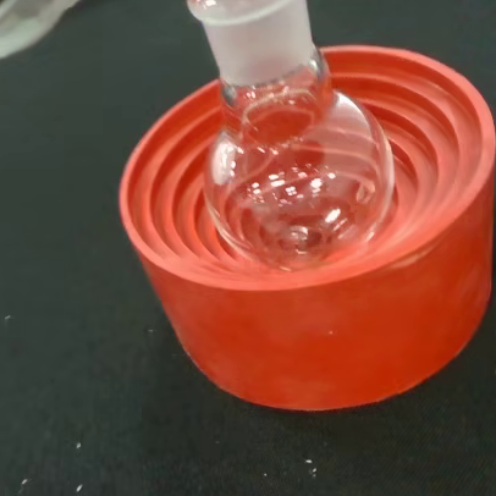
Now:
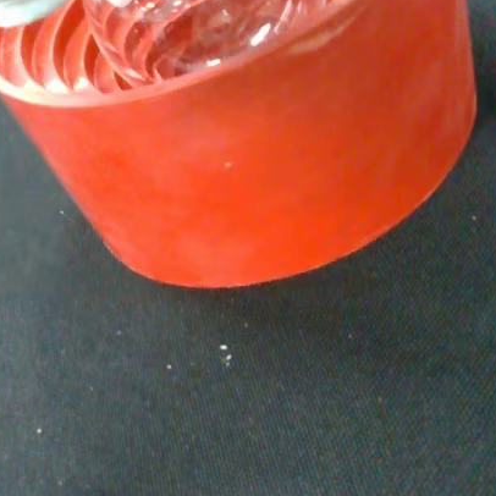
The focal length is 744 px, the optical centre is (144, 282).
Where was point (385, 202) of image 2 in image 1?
[433, 357]
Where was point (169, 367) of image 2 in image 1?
[264, 474]
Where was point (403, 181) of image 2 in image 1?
[447, 342]
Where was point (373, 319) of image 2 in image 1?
[426, 448]
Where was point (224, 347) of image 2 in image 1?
[309, 461]
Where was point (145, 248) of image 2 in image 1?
[244, 378]
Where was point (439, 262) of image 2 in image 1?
[472, 405]
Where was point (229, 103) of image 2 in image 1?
[342, 296]
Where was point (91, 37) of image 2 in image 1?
[197, 204]
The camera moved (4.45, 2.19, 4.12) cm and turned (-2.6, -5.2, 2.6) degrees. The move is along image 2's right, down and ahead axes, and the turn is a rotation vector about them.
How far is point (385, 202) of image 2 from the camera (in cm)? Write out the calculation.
Same point in image 1: (433, 357)
Lens distortion: small
Corrected for the turn = (433, 357) rotated by (2.6, 5.2, -2.6) degrees = (515, 310)
Parallax in x = 515 - 385 = 130 px
Pixels from centre = 515 - 144 = 371 px
Depth = (focal length * move right - pixels from centre * move ahead) / parallax = (744 * 4.45 - 371 * 4.12) / 130 = (3310.8 - 1528.52) / 130 = 1782.28 / 130 = 13.7 cm
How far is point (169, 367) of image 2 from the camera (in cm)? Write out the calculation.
Same point in image 1: (264, 474)
Lens distortion: small
Corrected for the turn = (264, 474) rotated by (2.6, 5.2, -2.6) degrees = (341, 435)
Parallax in x = 341 - 169 = 172 px
Pixels from centre = 341 - 144 = 197 px
Depth = (focal length * move right - pixels from centre * move ahead) / parallax = (744 * 4.45 - 197 * 4.12) / 172 = (3310.8 - 811.64) / 172 = 2499.16 / 172 = 14.5 cm
